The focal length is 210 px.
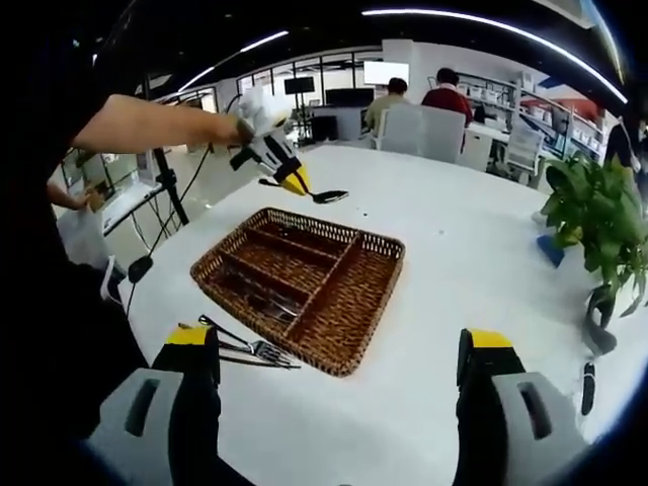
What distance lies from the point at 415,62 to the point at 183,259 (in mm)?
5264

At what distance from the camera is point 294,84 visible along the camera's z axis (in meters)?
3.275

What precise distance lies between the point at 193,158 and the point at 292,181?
19.854ft

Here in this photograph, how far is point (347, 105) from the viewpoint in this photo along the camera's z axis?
379.5cm

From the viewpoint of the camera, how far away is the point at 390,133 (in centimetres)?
108.1

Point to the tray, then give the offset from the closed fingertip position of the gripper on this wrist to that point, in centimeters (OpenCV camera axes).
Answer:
(339, 355), offset (-0.6, 11.4, 14.2)

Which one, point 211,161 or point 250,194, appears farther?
point 211,161

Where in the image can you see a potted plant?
[597, 212]

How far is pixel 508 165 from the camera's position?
73.93 inches

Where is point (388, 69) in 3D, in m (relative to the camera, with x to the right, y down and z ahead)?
(0.698, -2.225, 2.144)

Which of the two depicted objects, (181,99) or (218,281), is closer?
(218,281)

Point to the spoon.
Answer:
[329, 194]

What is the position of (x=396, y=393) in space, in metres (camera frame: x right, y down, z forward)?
(0.081, 0.209, 0.220)

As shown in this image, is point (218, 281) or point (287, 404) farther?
point (218, 281)

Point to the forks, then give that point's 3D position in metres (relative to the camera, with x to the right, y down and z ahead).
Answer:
(248,347), at (-0.137, 0.175, 0.282)

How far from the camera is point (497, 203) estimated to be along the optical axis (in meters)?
0.629

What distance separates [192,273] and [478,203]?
0.847 meters

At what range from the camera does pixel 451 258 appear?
432 millimetres

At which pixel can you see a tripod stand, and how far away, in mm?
(166, 177), 618 mm

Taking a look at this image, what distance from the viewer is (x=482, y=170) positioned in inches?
84.79

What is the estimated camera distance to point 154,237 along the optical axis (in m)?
2.004

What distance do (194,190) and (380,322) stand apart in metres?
3.673
